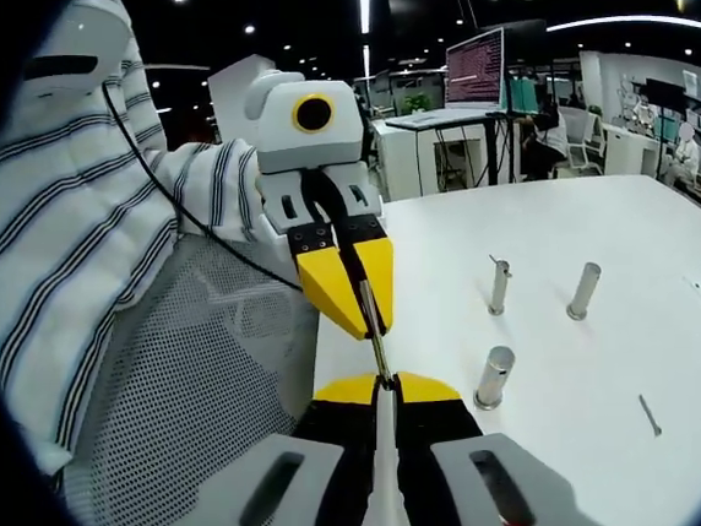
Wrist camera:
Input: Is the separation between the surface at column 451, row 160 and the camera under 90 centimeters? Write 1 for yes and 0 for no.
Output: 0
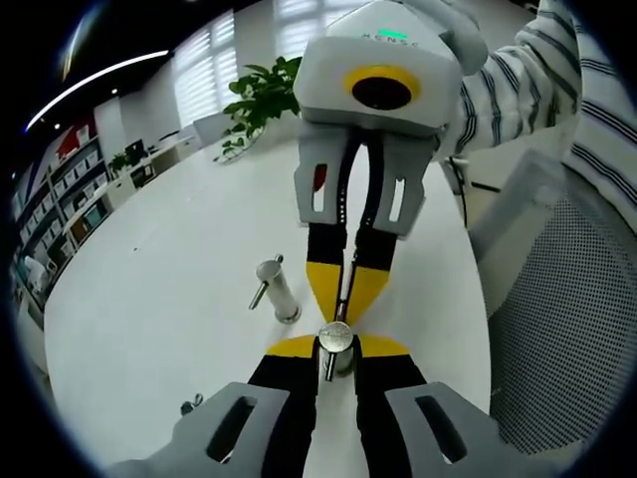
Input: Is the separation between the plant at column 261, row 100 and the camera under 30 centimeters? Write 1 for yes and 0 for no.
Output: 0
